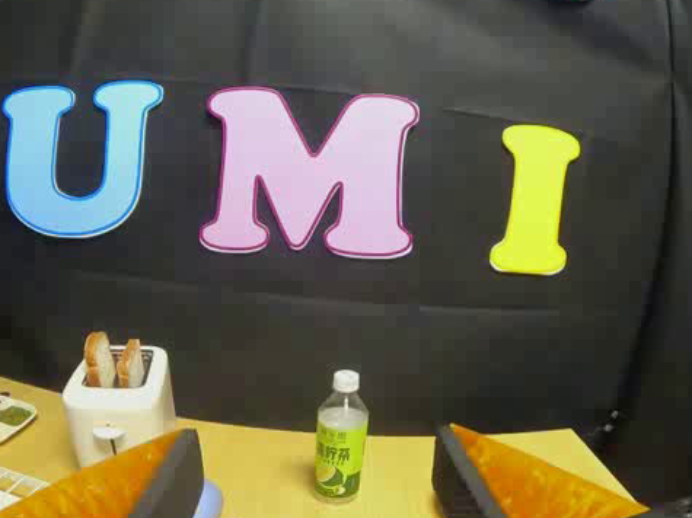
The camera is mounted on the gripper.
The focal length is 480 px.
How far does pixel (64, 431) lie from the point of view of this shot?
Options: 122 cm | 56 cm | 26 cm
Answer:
56 cm
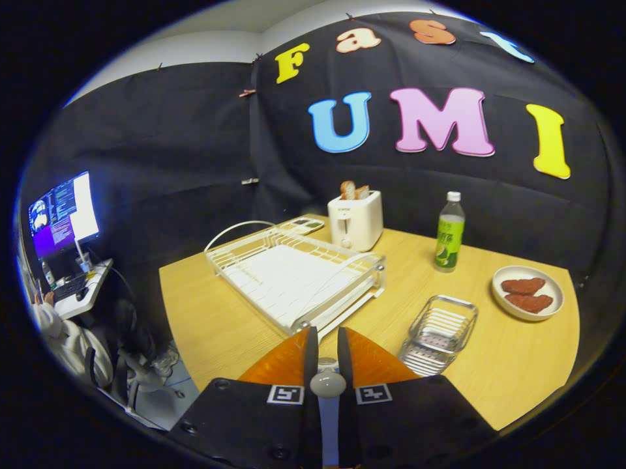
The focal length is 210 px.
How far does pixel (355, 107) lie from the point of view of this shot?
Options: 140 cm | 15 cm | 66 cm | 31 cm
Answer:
66 cm
